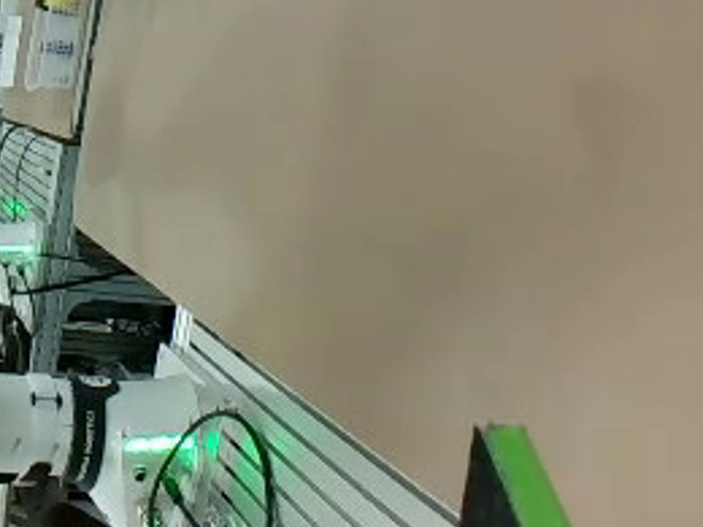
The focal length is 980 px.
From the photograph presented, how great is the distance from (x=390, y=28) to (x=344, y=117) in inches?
2.56

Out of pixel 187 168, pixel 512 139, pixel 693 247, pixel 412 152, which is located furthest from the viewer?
pixel 187 168

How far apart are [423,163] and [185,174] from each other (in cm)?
37.3

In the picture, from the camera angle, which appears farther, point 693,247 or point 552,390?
point 552,390

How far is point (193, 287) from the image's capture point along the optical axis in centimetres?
77.2

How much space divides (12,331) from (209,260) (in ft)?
5.054

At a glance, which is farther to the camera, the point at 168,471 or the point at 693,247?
the point at 168,471

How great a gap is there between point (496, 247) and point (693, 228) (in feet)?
0.380

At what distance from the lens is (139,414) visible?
3.399ft

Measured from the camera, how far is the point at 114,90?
1.070m

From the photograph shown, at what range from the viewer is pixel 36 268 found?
199.8 cm

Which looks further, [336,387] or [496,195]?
[336,387]

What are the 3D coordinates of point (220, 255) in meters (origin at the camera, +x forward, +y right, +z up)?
(0.724, -0.097, 0.006)

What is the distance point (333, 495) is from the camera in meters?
0.804

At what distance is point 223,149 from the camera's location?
0.746 metres

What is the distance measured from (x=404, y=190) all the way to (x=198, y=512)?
0.623 meters

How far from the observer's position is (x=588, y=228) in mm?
383

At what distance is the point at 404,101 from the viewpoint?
1.694 feet

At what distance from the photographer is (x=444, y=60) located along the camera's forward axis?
1.586ft

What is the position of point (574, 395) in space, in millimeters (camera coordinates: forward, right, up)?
(382, 89, -53)

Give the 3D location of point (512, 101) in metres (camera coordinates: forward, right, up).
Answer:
(0.432, 0.073, 0.071)

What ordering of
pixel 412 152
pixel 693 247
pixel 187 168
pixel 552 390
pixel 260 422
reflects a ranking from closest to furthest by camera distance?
pixel 693 247 → pixel 552 390 → pixel 412 152 → pixel 187 168 → pixel 260 422

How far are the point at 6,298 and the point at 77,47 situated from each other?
1.883ft
